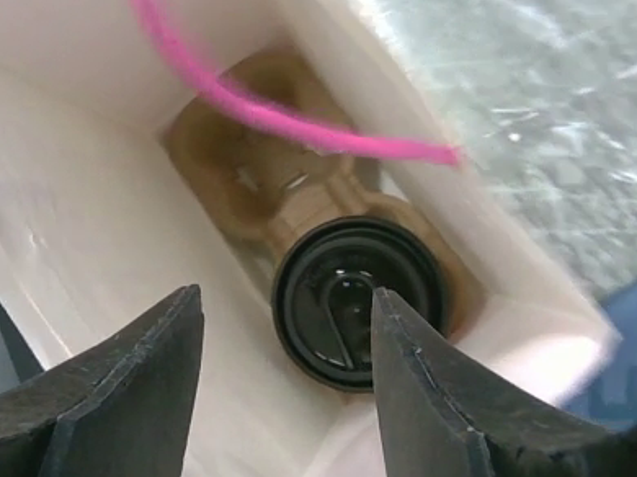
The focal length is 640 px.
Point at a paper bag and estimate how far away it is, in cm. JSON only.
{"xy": [23, 64], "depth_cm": 26.4}
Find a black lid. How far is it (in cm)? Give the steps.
Location: (350, 257)
Edges: (288, 353), (421, 243)
Size in the image = √((421 - 288)² + (353 - 243)²) = 173 px
Real size ≈ 8.5 cm
Depth = focal length · real size / size in the image = 640 · 8.5 / 173 = 31.4 cm
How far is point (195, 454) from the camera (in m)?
0.181
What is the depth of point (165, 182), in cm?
37.4
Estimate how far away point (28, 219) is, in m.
0.216
